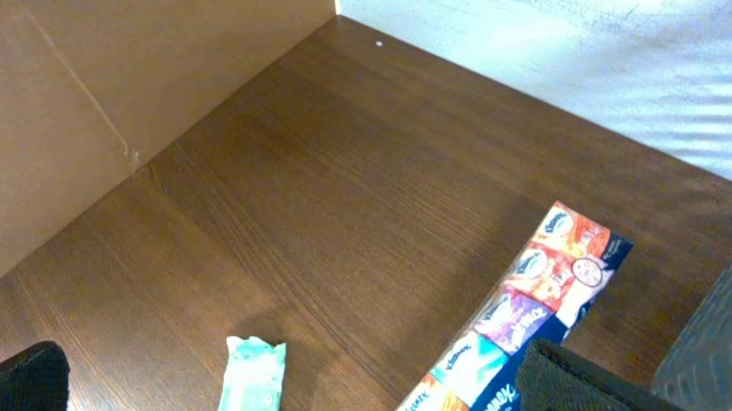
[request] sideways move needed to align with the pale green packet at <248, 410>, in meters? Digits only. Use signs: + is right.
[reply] -0.054
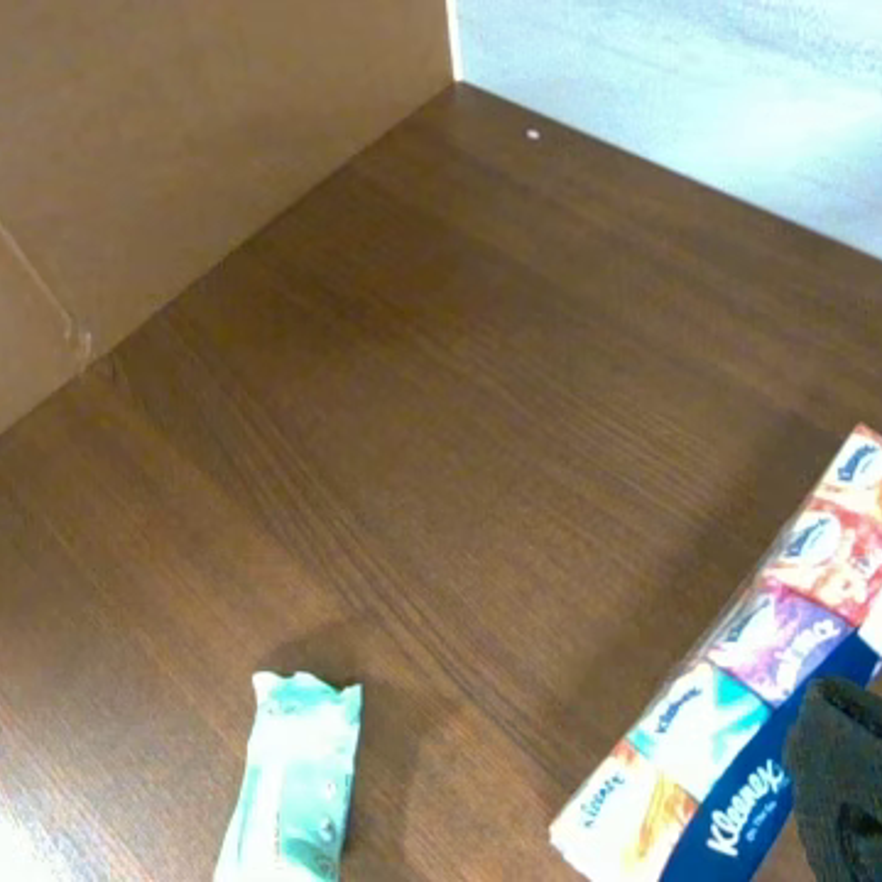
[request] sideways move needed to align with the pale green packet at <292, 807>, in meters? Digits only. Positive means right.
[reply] -0.054
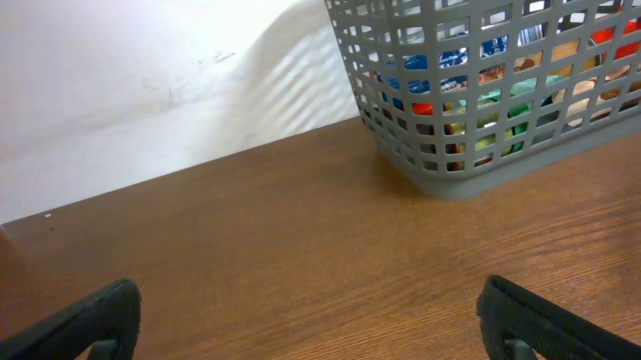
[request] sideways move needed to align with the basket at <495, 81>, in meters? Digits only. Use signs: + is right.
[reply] 0.149
